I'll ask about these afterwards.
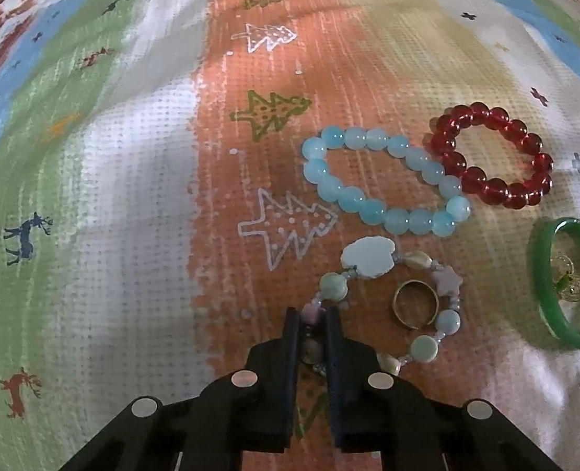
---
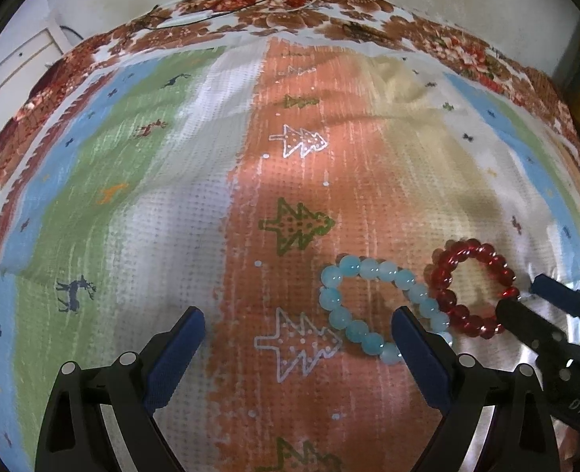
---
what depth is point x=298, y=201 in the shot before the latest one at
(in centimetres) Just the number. 13.8
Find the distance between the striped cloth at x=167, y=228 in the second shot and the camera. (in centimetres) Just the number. 13.1
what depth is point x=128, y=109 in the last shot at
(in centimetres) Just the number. 20.4
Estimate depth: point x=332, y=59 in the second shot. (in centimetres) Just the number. 25.9
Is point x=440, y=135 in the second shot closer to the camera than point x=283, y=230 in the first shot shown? no
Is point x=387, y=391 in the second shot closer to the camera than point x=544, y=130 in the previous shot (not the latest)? yes
